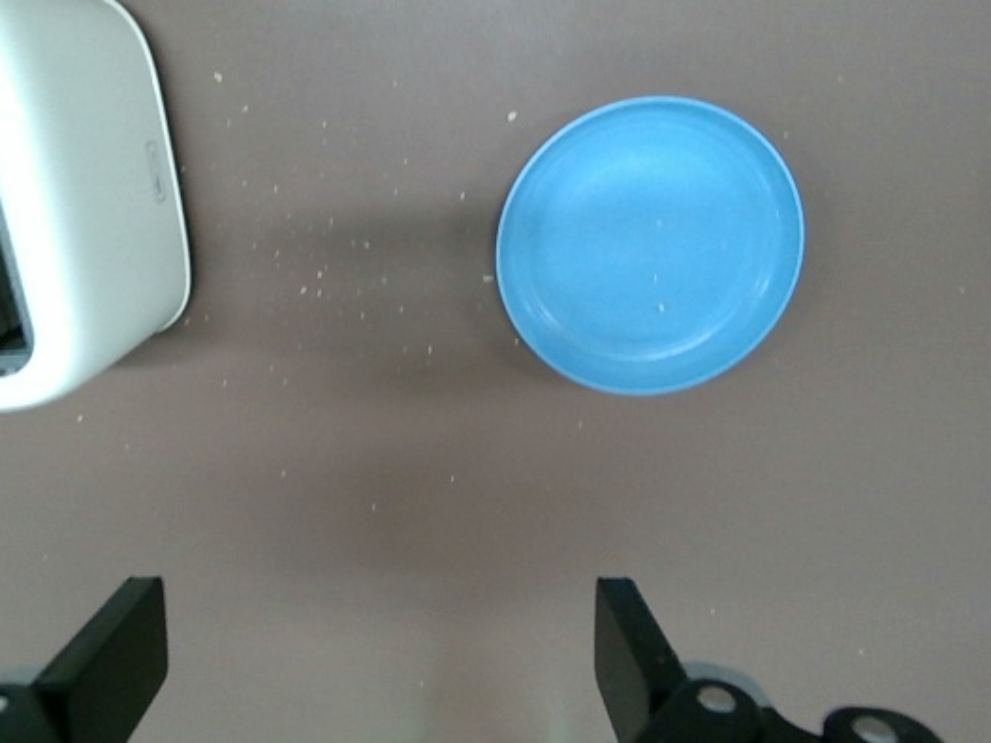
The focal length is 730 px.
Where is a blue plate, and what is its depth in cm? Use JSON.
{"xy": [651, 245], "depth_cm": 49.4}
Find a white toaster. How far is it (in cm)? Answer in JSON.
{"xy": [47, 217], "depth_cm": 35.7}
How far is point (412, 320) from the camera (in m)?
0.528
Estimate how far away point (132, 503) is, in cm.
59.4
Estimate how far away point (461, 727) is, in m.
0.644
